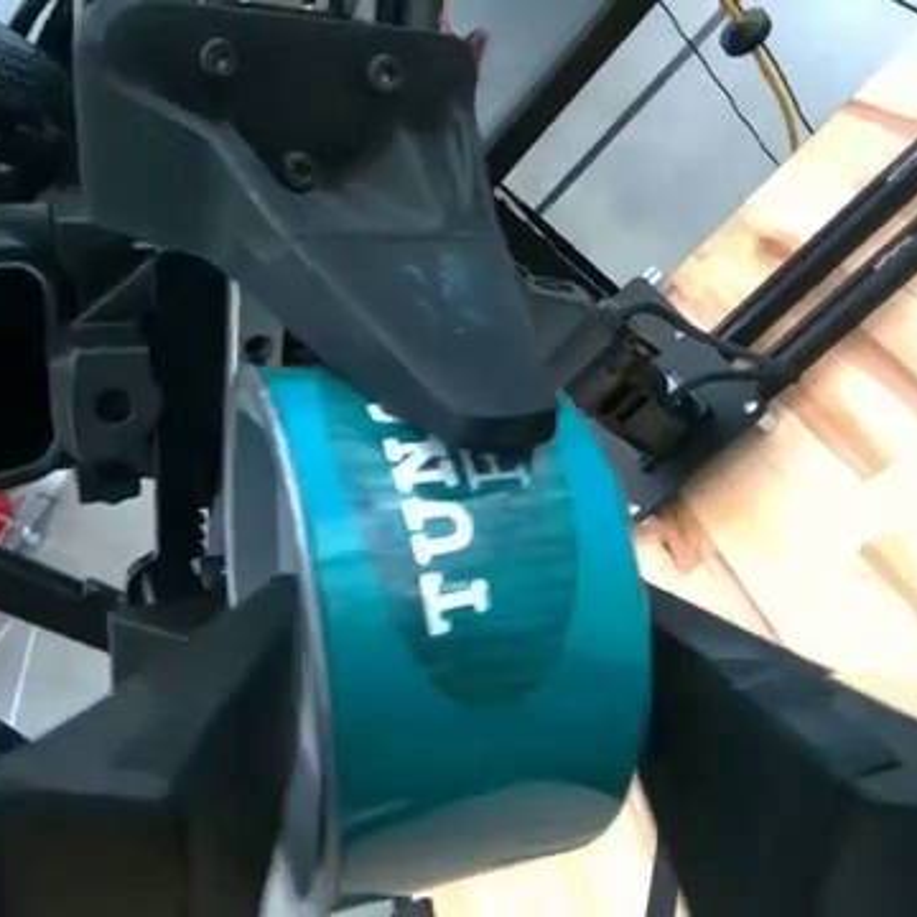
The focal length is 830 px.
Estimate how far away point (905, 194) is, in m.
0.559
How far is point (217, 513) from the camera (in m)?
0.167
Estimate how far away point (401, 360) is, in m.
0.090
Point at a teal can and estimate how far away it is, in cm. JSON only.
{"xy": [457, 551], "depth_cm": 8.2}
